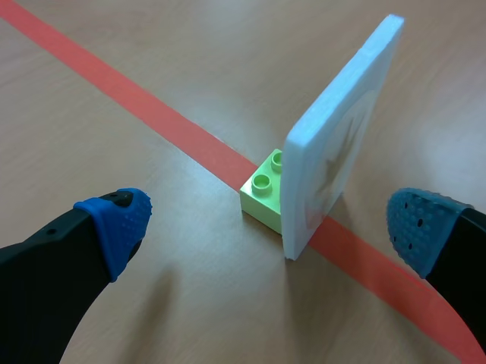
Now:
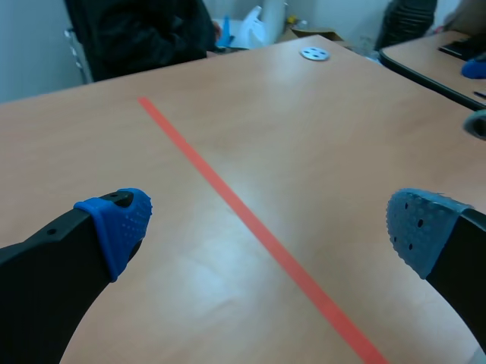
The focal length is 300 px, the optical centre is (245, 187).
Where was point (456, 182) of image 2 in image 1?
out of view
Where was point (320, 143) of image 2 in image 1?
out of view
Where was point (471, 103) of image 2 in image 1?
out of view
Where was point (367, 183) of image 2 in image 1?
[425, 30]
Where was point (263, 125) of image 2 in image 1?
out of view
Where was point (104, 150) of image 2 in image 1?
out of view
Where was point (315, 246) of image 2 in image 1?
[369, 180]
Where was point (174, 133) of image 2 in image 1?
[18, 17]
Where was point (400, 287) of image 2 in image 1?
out of view
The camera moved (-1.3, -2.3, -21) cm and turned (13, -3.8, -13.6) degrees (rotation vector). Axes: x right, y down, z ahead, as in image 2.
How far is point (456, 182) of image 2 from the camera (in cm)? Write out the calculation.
Same point in image 1: out of view, so can't triangulate
Depth by eye ~ 44.7 cm
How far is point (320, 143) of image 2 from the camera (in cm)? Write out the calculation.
Same point in image 1: out of view, so can't triangulate
Depth by eye ~ 47.8 cm
